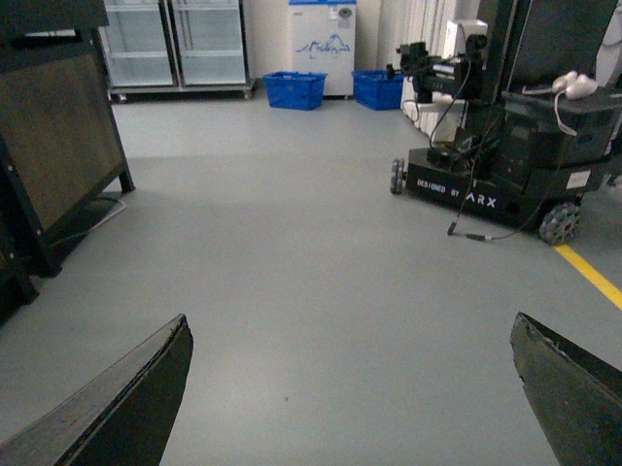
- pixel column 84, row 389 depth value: 70 millimetres
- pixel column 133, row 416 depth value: 73 millimetres
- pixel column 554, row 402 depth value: 83 millimetres
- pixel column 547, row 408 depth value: 86 millimetres
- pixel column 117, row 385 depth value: 73 millimetres
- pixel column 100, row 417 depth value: 66 millimetres
